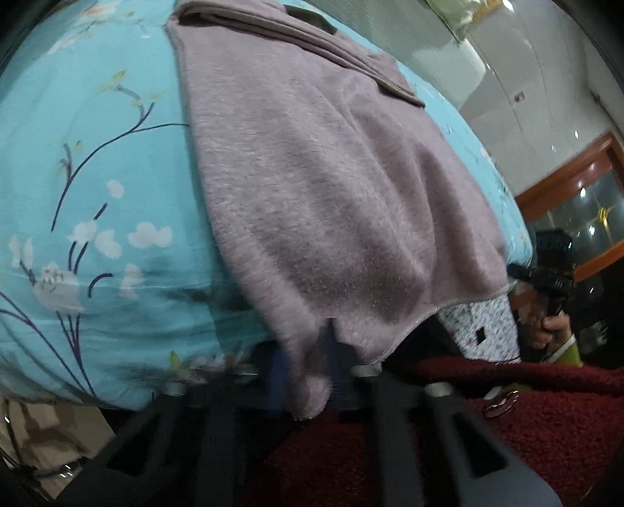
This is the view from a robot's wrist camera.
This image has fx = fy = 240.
what's the gap in depth from point 344,382 to point 424,259
A rough figure will do. Say it as you would aloud. Ninety-eight millimetres
what's the gap in depth from point 122,218 to point 377,226
A rough figure will do. Say it as you would aloud. Fifty-eight millimetres
what's the gap in depth from point 107,243 to point 253,162
A rough figure will do. Say it as you would aloud. Forty-three millimetres
